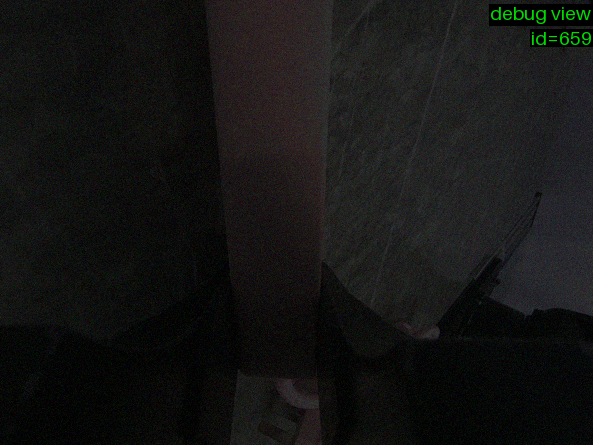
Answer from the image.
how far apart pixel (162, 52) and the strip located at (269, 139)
Just about 45 mm.
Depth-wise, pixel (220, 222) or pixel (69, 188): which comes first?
Looks like pixel (69, 188).
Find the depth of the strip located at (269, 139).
Around 85 mm.
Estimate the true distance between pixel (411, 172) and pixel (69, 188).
~200 mm
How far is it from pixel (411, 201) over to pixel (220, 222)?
That's roughly 162 mm.
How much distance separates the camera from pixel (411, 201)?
I'd estimate 256 mm.
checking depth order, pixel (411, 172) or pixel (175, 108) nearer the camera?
I'd say pixel (175, 108).
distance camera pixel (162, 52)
Depth: 101 mm.
